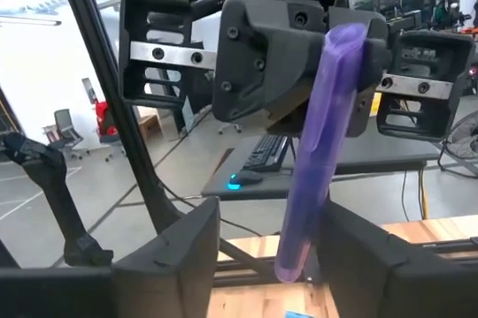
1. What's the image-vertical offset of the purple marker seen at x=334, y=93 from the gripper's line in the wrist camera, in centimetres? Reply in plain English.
That's 4.6 centimetres up, gripper frame.
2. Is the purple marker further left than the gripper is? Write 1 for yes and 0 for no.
0
